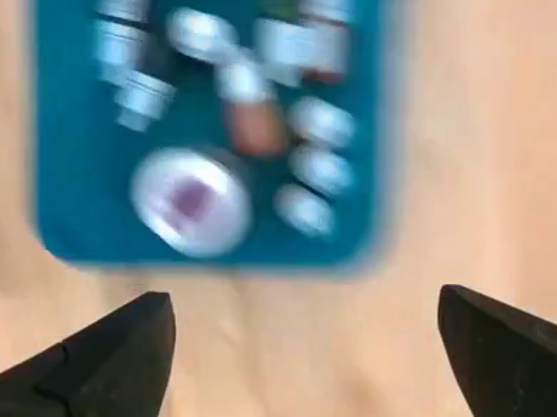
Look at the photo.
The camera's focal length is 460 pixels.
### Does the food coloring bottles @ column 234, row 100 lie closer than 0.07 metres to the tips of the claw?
No

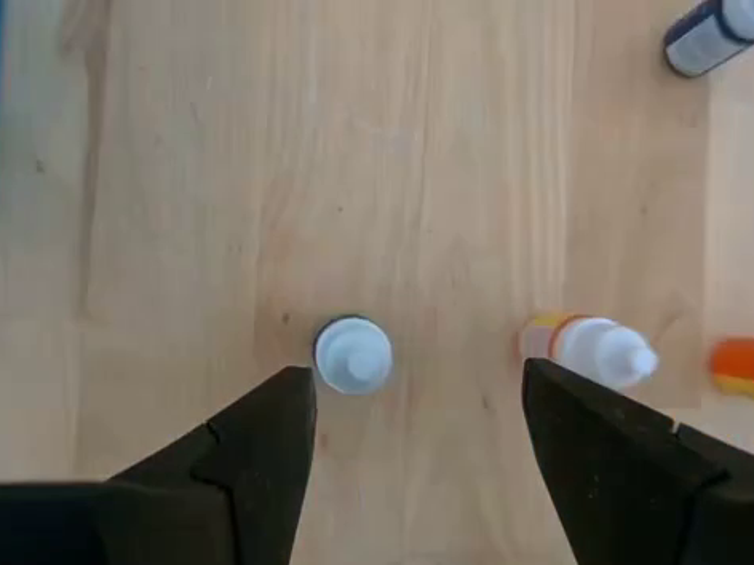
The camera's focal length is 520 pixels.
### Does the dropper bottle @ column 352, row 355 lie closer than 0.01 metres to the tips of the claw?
No

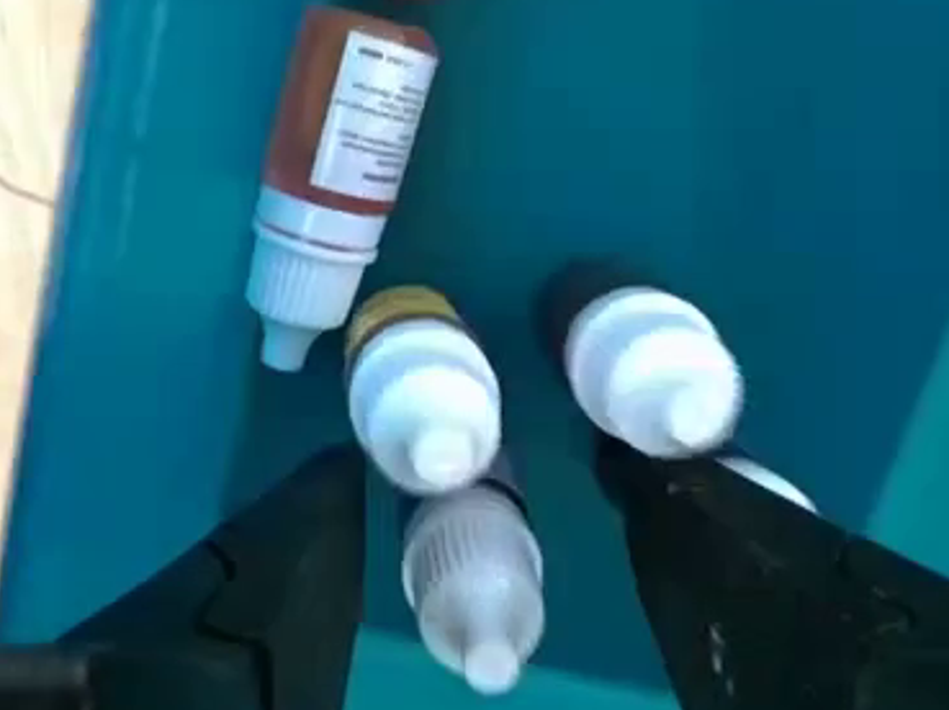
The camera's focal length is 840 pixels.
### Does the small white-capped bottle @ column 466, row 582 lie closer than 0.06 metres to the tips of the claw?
Yes

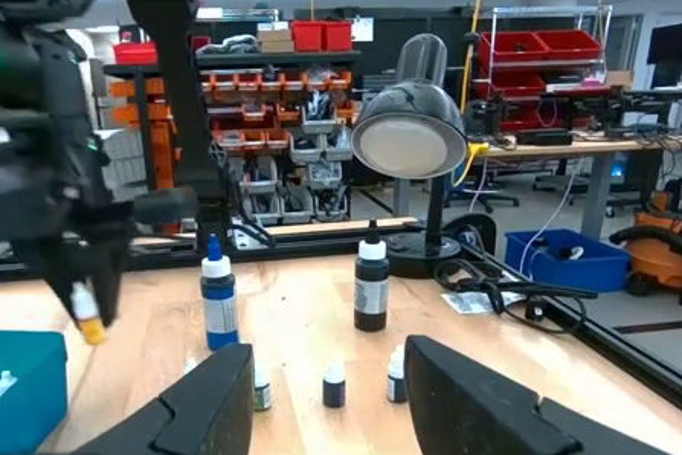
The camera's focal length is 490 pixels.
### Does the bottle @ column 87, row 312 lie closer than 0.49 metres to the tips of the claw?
Yes

